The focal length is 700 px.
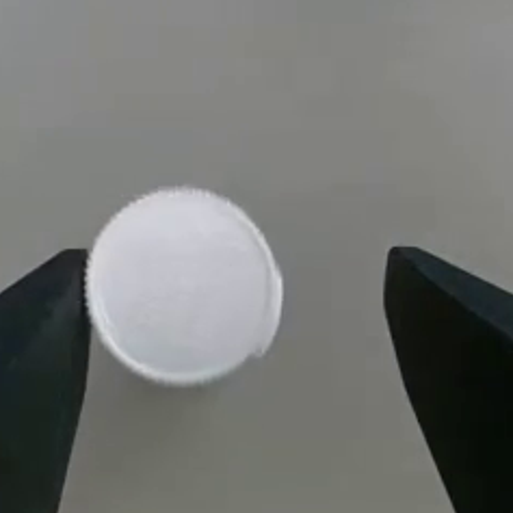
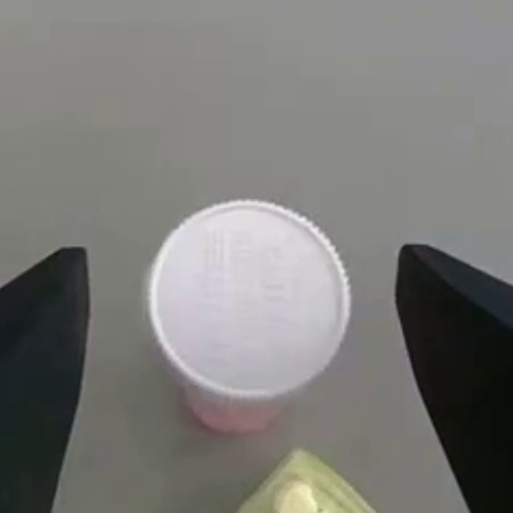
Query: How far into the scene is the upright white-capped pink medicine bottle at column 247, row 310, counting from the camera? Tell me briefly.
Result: Maybe 0.090 m.
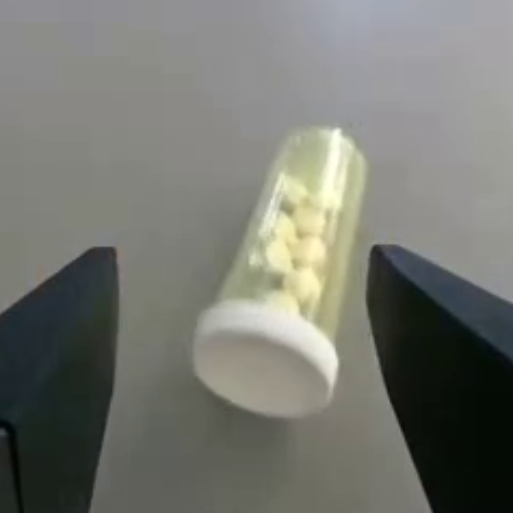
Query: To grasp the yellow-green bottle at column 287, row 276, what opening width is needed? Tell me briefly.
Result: roughly 0.024 m
